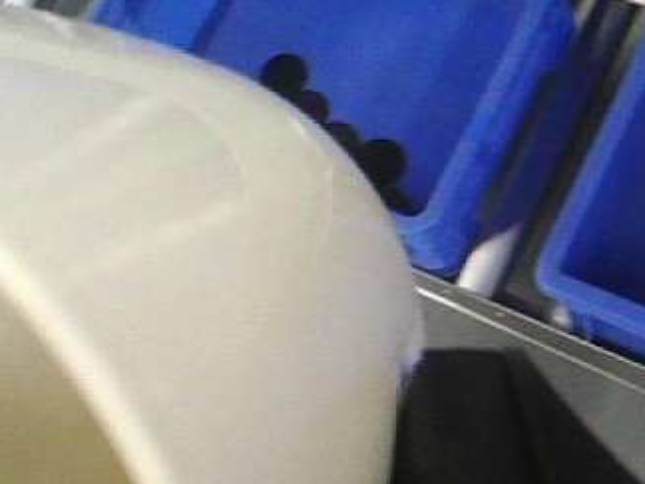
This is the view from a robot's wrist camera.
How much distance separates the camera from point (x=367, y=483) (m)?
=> About 0.10 m.
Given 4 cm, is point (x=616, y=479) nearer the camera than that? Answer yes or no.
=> No.
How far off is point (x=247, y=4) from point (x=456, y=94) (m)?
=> About 0.24 m.
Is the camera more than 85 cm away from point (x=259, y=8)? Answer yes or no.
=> Yes.
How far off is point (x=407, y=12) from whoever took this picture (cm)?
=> About 108 cm.
